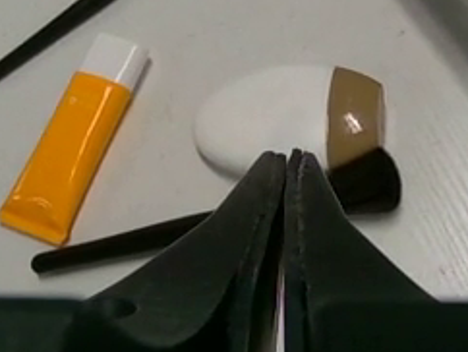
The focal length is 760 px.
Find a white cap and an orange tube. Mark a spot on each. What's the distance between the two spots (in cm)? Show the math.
White cap: at (118, 60), depth ≈ 42.2 cm
Orange tube: at (41, 205), depth ≈ 39.6 cm
Difference in the image plane ≈ 8.4 cm
Depth difference = 42.2 - 39.6 = 2.6 cm
Distance = √(difference in the image plane² + depth difference²) = √(8.4² + 2.6²) = 8.8 cm
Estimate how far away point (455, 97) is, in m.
0.381
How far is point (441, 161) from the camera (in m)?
0.366
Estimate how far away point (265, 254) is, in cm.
9.7
